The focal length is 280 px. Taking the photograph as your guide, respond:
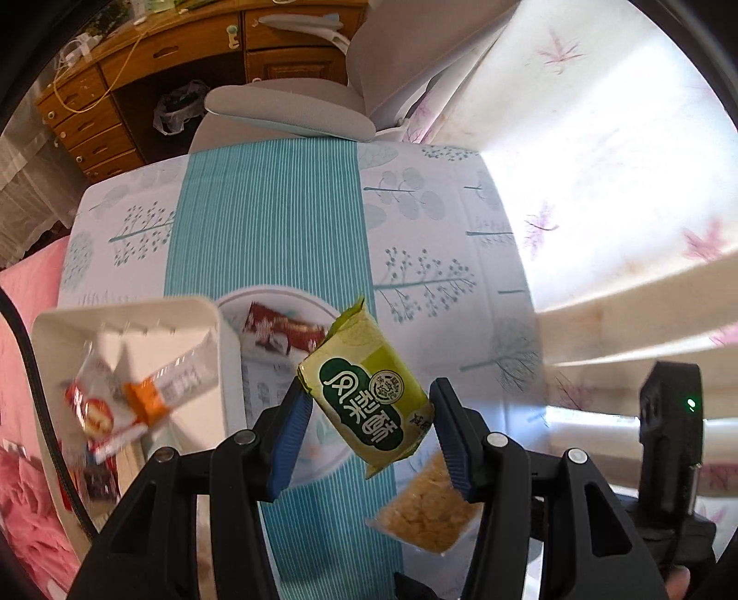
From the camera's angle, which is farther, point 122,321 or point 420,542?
point 122,321

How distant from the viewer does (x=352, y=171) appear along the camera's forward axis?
0.33 metres

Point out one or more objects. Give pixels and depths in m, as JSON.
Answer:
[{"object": "table", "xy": [277, 222], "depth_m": 0.298}, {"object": "round plate", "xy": [295, 300], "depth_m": 0.284}, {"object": "white tray", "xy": [125, 323], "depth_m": 0.209}, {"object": "grey chair", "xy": [286, 111], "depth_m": 0.278}, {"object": "dark red wrapped snack", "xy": [282, 330], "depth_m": 0.259}, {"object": "green snack packet", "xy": [367, 393], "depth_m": 0.102}]

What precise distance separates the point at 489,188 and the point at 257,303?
36.5 cm

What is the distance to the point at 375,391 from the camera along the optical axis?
0.10m

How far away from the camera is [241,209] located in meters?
0.29

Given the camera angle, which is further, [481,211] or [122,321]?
[481,211]

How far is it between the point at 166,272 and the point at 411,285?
0.28 meters

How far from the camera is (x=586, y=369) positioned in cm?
25.8

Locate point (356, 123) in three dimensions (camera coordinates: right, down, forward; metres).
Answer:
(-0.016, -0.260, 0.327)

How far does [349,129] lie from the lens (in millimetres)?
325

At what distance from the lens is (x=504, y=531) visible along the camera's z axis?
0.133ft

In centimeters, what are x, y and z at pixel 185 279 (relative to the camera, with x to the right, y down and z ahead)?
(-19.9, -3.7, 26.3)

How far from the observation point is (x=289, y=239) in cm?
29.6

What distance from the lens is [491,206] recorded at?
37.0cm

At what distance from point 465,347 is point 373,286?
4.92 inches

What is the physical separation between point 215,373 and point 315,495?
0.515 feet

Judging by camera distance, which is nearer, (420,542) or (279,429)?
(279,429)
